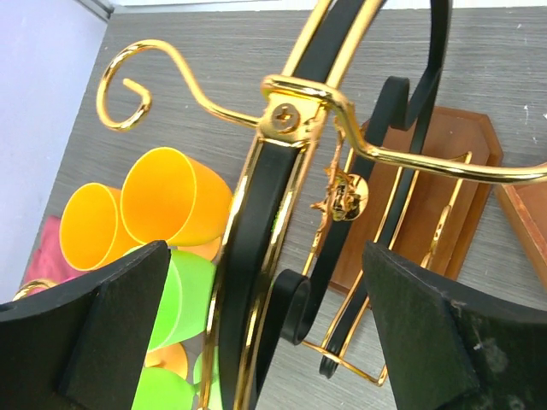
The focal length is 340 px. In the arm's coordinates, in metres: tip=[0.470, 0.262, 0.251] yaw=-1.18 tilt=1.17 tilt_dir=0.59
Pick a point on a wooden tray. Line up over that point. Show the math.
Wooden tray: at (458, 131)
Going straight down, the gripper lands at: (363, 274)
Gap right in the image: about 0.105 m
Gap up in the image: about 0.134 m
Image right, in the arm's axes = (cos(yaw), sin(yaw)) = (cos(-1.18), sin(-1.18)) = (0.381, -0.925)
Image up, in the arm's axes = (-sin(yaw), cos(yaw)) = (0.925, 0.381)
Move = gap right * image right + gap up * image up = 0.105 * (0.381, -0.925) + 0.134 * (0.925, 0.381) = (0.164, -0.046) m
Goal = tip + move = (0.470, 0.262) + (0.164, -0.046) = (0.634, 0.216) m
Distance to move = sqrt(0.164^2 + (-0.046)^2) = 0.170 m
Lined up before the move (within 0.02 m)? 0.170 >= 0.02, so no
